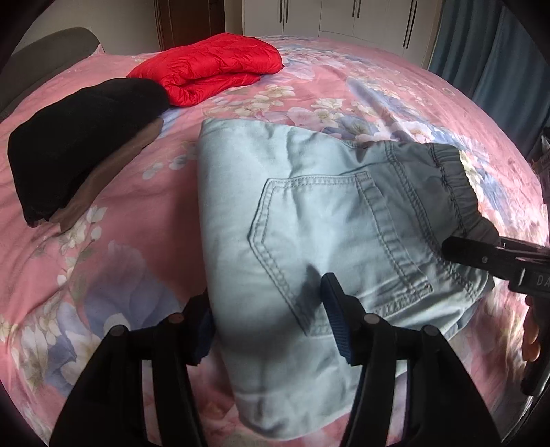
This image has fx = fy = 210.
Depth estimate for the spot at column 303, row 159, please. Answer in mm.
146

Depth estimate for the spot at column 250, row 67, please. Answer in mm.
283

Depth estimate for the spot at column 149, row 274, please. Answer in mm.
133

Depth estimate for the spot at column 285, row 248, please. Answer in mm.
117

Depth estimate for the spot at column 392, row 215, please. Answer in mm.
145

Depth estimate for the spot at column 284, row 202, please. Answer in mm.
132

